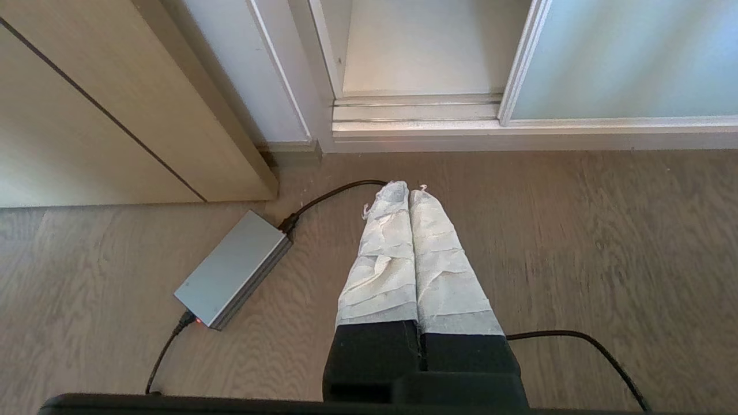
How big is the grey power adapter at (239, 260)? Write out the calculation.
Actual span ~ 20.6 cm
Opposite edges: (194, 314), (271, 224)
Apparent span = sqrt((271 - 194)**2 + (314 - 224)**2) = 118 px
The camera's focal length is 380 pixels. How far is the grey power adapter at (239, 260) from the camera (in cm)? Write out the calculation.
Depth = focal length * actual span / apparent span = 380 * 20.6 / 118 = 66.3 cm
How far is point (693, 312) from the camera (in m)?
0.657
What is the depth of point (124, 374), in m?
0.686
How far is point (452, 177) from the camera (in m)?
0.808
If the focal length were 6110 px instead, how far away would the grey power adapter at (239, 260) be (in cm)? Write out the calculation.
Depth = focal length * actual span / apparent span = 6110 * 20.6 / 118 = 1066.7 cm
